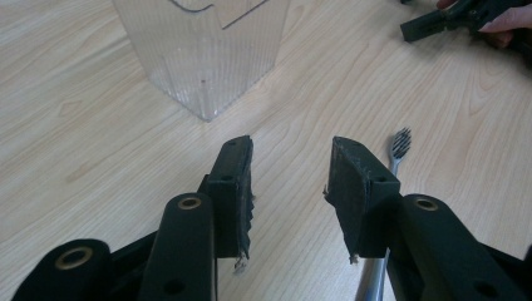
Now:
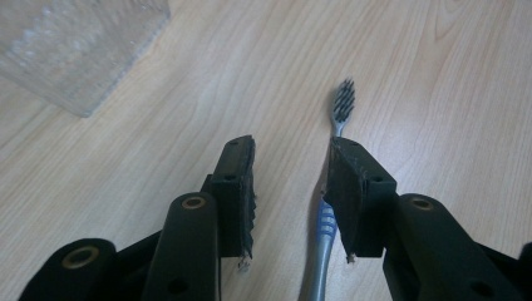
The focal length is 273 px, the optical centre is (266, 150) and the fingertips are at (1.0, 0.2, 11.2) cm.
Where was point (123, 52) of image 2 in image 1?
[238, 83]
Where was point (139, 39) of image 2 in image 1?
[251, 77]
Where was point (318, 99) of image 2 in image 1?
[379, 141]
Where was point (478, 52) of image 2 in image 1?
[503, 128]
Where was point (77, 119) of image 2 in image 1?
[201, 122]
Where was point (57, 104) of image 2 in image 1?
[188, 109]
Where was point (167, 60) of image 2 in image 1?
[269, 94]
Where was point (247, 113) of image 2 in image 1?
[326, 141]
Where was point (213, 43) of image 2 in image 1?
[304, 88]
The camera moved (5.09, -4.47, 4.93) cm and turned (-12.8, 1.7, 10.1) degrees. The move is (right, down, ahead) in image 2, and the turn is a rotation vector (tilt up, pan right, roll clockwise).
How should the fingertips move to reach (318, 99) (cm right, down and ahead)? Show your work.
Match in image 1: (379, 141)
Lens distortion: small
Without the rotation = (379, 141) rotated by (12.8, -1.7, -10.1) degrees = (365, 59)
Parallax in x = 365 - 318 = 47 px
Pixels from centre = 365 - 266 = 99 px
Depth = (focal length * move right - pixels from centre * move ahead) / parallax = (273 * 5.09 - 99 * 4.93) / 47 = (1389.57 - 488.07) / 47 = 901.5 / 47 = 19.2 cm
Right of the camera = (x - centre x) * depth / focal length = (318 - 266) * 19.2 / 273 = 3.7 cm
Down from the camera = (y - centre y) * depth / focal length = (99 - 150) * 19.2 / 273 = -3.6 cm
From the fingertips = (right, down, depth) - fingertips = (3.7, -3.6, 19.2) - (1.0, 0.2, 11.2) = (2.7, -3.8, 8.0) cm
Would closing now pinch that exact spot? no
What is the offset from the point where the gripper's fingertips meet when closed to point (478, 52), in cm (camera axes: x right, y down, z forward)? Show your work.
Match in image 1: (503, 128)
Lens distortion: small
Without the rotation = (503, 128) rotated by (12.8, -1.7, -10.1) degrees = (490, 23)
Parallax in y = 23 - 52 = -29 px
Pixels from centre = 23 - 150 = -127 px
Depth = (focal length * move down - pixels from centre * move ahead) / parallax = (273 * (-4.47) - (-127) * 4.93) / (-29) = (-1220.31 - (-626.11)) / (-29) = -594.2 / (-29) = 20.5 cm
Right of the camera: about 16.1 cm
Down from the camera: about -7.5 cm
From the fingertips = (right, down, depth) - fingertips = (16.1, -7.5, 20.5) - (1.0, 0.2, 11.2) = (15.1, -7.7, 9.3) cm
Would closing now pinch that exact spot? no
